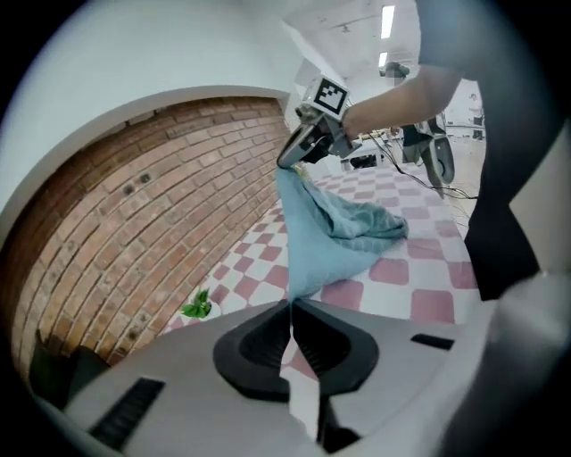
[INFO] the spot at [258, 180] depth: 75.0 cm
[INFO] camera range to the spot at [379, 276]: 24.2 cm
[INFO] the spot at [389, 169]–the spot at [379, 276] distance: 65.8 cm
